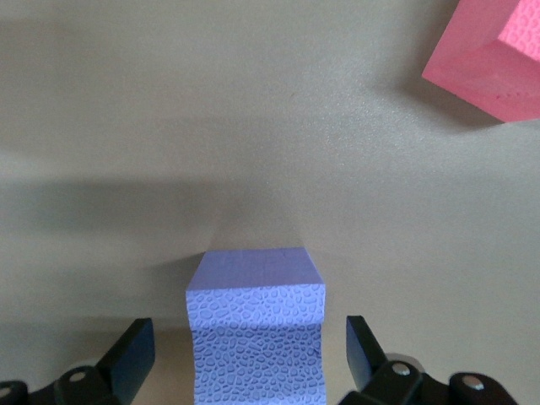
from the fingertips, is the red block at (484,61) under 200 millimeters away
Reply YES or NO.
Answer:
YES.
Check the distance from my fingertips to the purple block at (256,301).
Answer:
Around 34 millimeters, I'd say.
